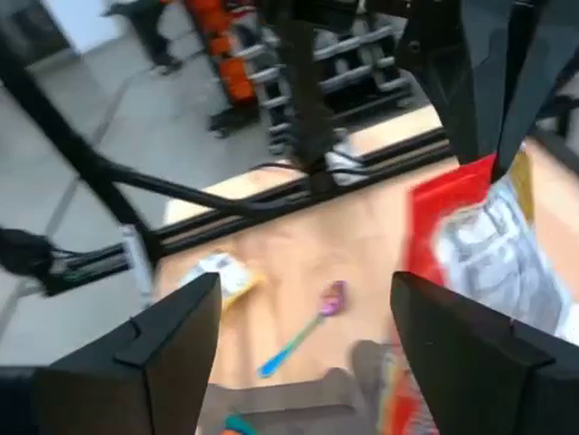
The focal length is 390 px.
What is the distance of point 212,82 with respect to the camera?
2770mm

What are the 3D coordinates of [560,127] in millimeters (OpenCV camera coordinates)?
(467, -155, 697)

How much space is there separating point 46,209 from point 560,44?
3545 millimetres

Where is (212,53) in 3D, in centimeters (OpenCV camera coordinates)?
(-51.3, -108.8, 256.8)

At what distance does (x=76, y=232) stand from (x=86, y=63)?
11.387 feet

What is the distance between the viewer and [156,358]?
0.060 m

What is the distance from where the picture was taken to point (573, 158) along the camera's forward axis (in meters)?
0.620

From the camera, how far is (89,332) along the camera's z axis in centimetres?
195.2

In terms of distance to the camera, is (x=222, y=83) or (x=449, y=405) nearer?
(x=449, y=405)

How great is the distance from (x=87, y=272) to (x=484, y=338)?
0.893 meters

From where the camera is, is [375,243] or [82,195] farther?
[82,195]

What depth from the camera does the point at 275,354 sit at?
55.8 cm

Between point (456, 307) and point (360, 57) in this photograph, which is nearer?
point (456, 307)

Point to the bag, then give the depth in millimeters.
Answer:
(483, 259), 126 millimeters

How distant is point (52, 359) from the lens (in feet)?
6.210

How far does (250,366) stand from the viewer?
0.557m

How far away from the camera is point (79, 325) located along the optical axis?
2.012 metres

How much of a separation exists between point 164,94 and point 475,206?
4292 mm
